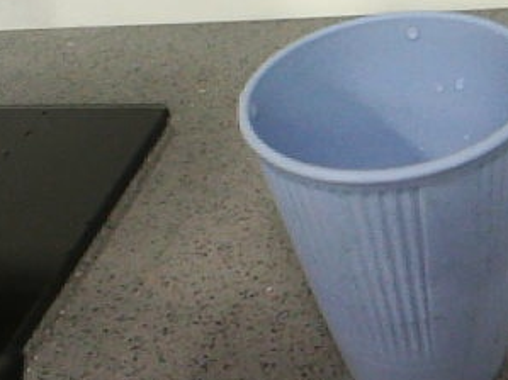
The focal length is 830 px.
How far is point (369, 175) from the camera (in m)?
0.19
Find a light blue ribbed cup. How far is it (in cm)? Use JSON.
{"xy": [388, 124], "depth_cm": 26.7}
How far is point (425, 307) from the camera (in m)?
0.22
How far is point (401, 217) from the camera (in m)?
0.20
